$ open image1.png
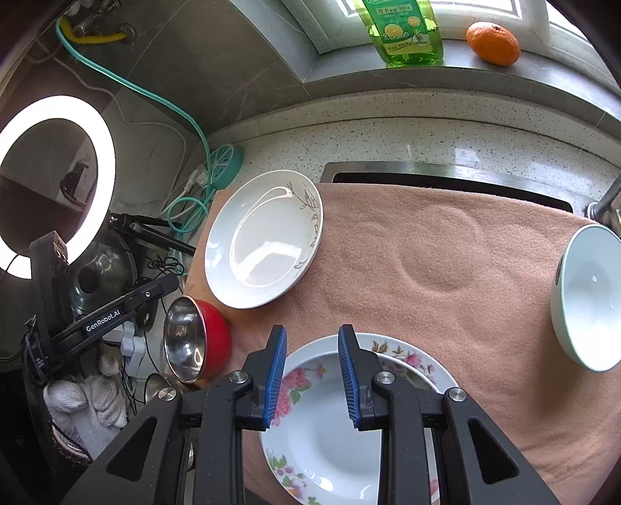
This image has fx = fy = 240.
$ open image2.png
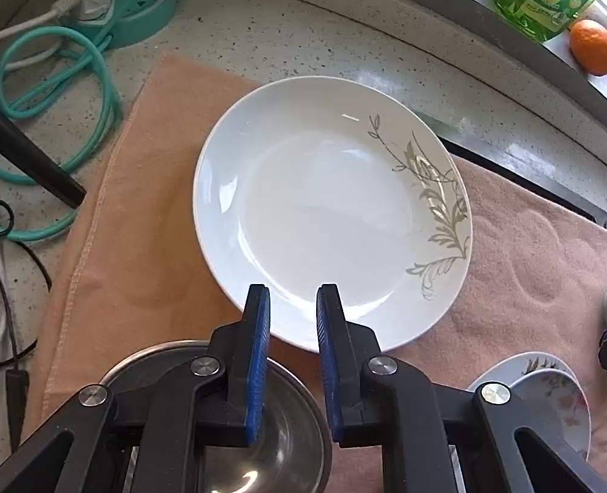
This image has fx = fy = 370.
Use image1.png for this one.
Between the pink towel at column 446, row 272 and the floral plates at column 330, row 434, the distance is 188 millimetres.
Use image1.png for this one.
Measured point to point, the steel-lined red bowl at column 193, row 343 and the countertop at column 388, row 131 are 414 millimetres apart.
